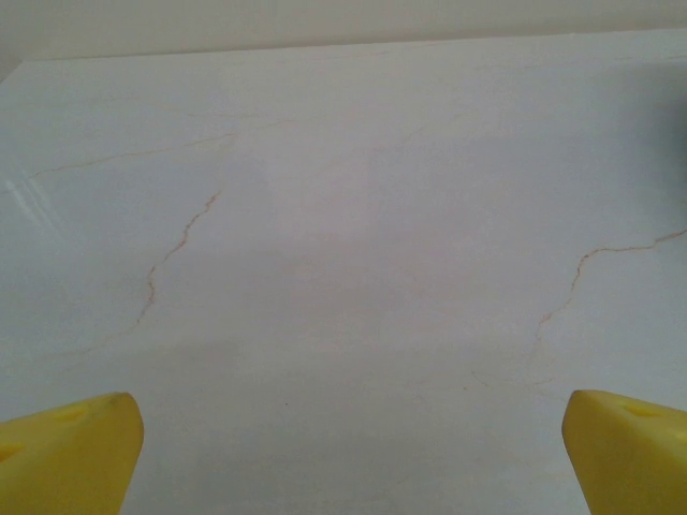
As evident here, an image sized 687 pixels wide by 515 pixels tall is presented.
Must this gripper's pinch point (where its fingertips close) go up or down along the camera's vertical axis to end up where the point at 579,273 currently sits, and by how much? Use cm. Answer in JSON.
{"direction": "up", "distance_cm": 2.7}

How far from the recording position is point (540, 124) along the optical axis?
0.997 feet

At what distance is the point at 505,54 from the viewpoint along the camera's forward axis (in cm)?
38.5

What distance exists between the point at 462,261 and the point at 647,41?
1.196 ft

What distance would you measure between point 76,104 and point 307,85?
185mm

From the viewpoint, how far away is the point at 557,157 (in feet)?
0.91

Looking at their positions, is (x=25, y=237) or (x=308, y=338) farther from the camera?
(x=25, y=237)

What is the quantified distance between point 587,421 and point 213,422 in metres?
0.13

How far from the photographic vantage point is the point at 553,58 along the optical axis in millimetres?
379

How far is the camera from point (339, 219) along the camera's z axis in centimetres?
23.9

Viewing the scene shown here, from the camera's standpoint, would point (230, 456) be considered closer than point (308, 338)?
Yes

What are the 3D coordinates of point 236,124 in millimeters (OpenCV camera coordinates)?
(-79, -97, 308)

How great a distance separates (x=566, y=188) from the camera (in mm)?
254

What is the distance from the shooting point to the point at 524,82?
349 mm

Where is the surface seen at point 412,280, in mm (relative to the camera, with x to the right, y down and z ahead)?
(34, 12, 208)

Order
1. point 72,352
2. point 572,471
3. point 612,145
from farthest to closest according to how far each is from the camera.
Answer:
point 612,145
point 72,352
point 572,471

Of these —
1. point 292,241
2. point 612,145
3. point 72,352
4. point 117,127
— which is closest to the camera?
point 72,352

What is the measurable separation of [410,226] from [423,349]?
0.251 feet

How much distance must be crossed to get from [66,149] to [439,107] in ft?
0.89

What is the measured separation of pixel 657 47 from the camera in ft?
1.29

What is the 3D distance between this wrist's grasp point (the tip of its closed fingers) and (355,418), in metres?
0.07

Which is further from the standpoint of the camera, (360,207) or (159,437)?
(360,207)

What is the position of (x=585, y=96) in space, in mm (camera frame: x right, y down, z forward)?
(192, -128, 332)

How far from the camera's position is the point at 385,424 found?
16.0 centimetres

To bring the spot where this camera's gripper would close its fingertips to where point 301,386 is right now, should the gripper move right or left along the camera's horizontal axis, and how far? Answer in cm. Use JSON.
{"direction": "left", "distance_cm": 1.9}

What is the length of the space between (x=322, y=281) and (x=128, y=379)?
0.10 m

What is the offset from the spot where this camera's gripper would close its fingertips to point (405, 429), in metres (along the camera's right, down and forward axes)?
(0.022, 0.031, 0.066)
